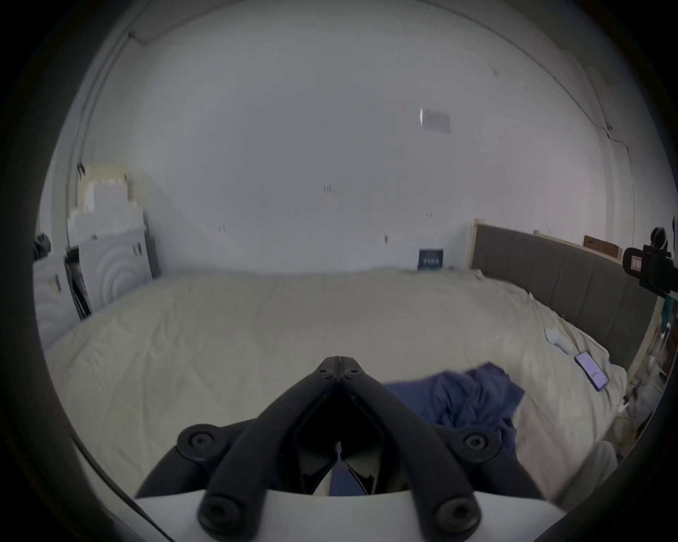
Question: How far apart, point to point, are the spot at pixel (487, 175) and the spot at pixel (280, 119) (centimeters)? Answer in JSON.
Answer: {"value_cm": 137.2}

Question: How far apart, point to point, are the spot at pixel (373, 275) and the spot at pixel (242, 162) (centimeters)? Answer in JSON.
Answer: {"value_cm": 97.4}

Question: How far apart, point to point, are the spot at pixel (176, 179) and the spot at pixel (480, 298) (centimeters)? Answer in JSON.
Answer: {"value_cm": 180.4}

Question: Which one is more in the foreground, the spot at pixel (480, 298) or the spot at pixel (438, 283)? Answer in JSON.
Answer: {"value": "spot at pixel (480, 298)"}

